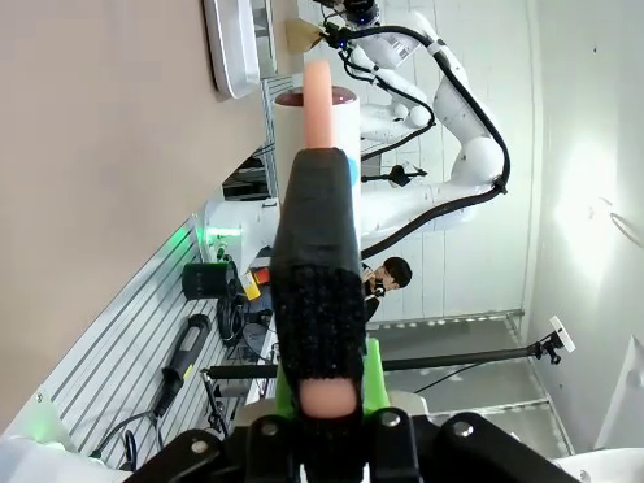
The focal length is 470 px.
the point at <120, 462> observed depth (metres)	0.60
distance between the point at <120, 462> and the point at <482, 40> (metres)	4.05
measured depth of the point at <613, 152> (metres)	2.57
the point at <16, 261> distance from the point at <574, 11> (metres)	3.63
lens-to-point at <314, 244> distance (metres)	0.10
more remote of the point at <16, 261> and the point at <574, 11>	point at <574, 11>
